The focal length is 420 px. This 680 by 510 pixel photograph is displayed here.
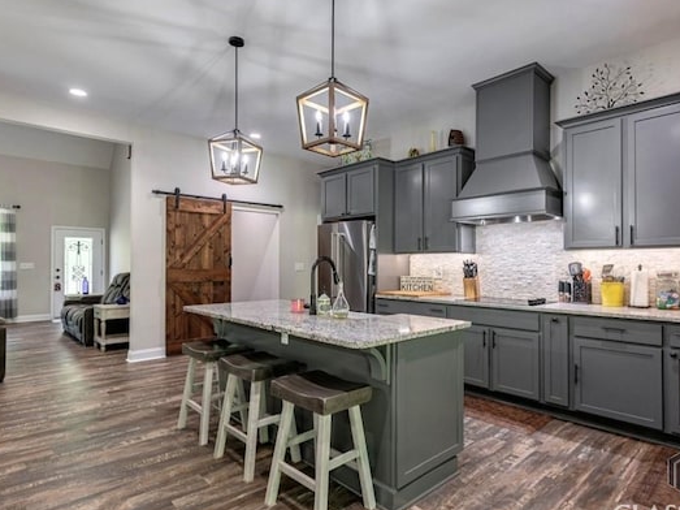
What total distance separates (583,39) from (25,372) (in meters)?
6.47

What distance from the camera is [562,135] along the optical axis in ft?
12.1

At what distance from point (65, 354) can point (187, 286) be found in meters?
1.87

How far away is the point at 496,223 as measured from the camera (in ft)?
13.9

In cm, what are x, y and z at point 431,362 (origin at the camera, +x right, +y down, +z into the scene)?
(50, 59, 228)

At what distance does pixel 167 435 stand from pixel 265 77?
10.5ft

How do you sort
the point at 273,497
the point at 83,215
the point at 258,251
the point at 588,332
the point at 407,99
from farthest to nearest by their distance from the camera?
the point at 83,215
the point at 258,251
the point at 407,99
the point at 588,332
the point at 273,497

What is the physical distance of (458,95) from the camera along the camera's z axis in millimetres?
4354

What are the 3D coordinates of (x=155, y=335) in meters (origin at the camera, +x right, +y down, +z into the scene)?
(-2.41, 1.05, 5.60)

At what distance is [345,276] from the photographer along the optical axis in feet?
16.7

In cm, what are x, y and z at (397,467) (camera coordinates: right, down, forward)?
(29, 107, 209)

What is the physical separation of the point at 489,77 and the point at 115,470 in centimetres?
426

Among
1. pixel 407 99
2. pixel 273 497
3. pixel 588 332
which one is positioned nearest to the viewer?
pixel 273 497

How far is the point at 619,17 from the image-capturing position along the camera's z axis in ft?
9.51

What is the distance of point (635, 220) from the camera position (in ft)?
10.3

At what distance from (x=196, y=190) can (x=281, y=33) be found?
3.26 m

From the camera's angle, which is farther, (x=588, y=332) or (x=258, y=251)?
(x=258, y=251)

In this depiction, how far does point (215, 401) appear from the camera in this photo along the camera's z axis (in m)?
3.61

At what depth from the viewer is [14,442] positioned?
2984mm

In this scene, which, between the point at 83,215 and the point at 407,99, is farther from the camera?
the point at 83,215

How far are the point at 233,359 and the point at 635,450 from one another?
270cm

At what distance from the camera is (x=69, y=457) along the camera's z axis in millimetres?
2747
